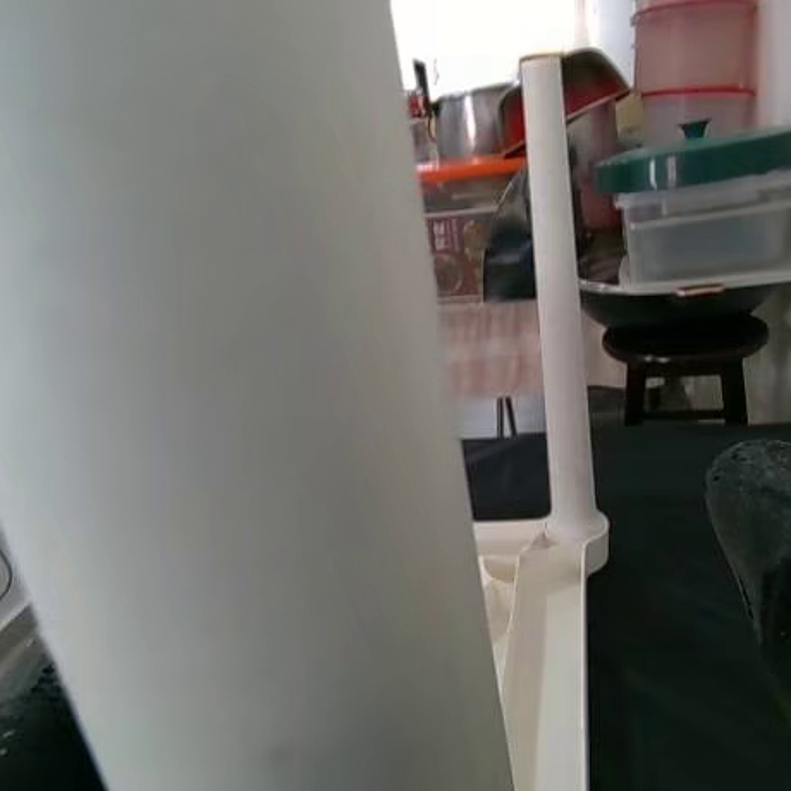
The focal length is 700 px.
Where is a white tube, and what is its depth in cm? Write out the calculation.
Location: (576, 520)
Opposite edges: (550, 55), (576, 541)
Size in the image = √((576 - 550)² + (541 - 55)²) = 487 px
Actual size ≈ 34.4 cm
Distance from the camera = focal length · actual size / size in the image = 700 · 34.4 / 487 = 49.4 cm
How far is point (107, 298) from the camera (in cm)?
4.8
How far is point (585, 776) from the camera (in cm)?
38.9
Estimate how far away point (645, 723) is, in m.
0.43
